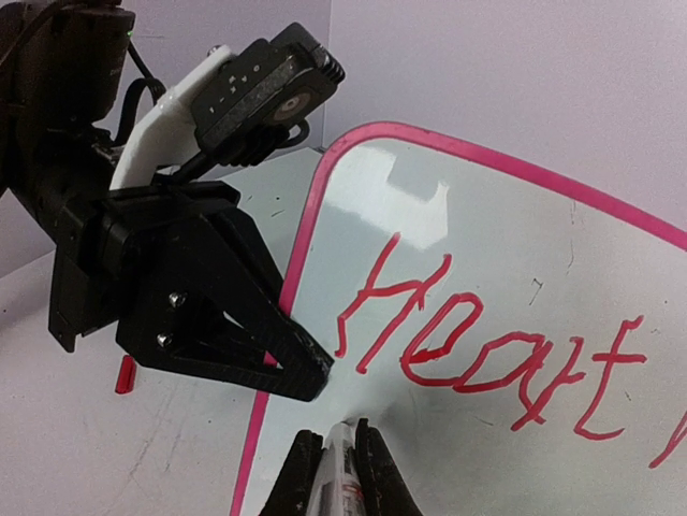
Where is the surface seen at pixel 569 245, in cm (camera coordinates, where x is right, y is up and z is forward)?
(7.4, 0.4, 10.0)

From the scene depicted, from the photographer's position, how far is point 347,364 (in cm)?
13.3

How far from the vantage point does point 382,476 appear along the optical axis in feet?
0.224

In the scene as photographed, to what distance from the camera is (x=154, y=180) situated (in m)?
0.136

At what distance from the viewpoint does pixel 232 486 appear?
248 millimetres

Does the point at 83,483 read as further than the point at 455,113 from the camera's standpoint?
No

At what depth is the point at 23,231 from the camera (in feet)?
1.302

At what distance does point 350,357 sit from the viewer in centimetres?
13.2

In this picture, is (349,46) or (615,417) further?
(349,46)

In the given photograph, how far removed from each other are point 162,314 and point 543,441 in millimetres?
150

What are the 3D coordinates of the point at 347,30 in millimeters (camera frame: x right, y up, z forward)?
(21, 408, 580)

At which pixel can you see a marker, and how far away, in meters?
(338, 461), 0.079 meters

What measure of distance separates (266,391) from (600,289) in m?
0.127

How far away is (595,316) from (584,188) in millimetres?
41

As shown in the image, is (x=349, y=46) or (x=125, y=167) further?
(x=349, y=46)

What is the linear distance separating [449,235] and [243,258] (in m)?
0.079

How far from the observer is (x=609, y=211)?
0.094 m

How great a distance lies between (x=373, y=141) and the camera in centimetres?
12.0
